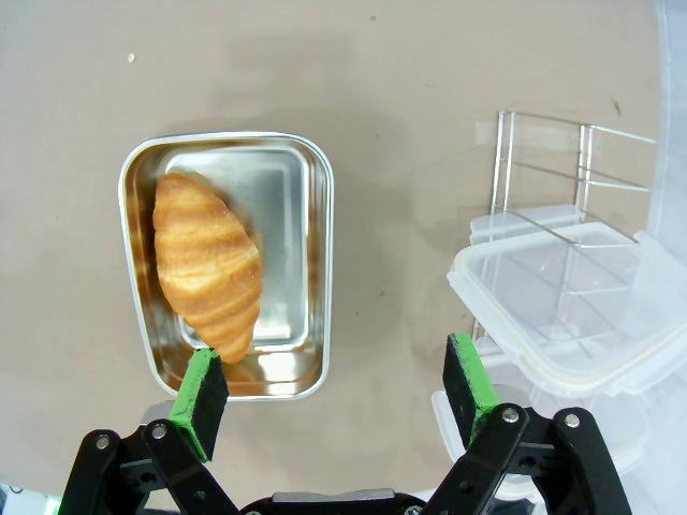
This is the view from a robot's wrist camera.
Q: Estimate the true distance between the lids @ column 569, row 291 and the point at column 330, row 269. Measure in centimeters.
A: Around 24.0 centimeters, point to point.
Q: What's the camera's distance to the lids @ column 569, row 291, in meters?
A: Roughly 0.343 meters.
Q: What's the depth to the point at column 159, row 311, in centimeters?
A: Approximately 26.7 centimeters.
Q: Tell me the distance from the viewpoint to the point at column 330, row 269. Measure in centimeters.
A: The depth is 28.8 centimeters.
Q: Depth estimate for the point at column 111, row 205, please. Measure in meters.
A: It's about 0.254 meters away.
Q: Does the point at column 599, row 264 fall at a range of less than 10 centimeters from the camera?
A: no
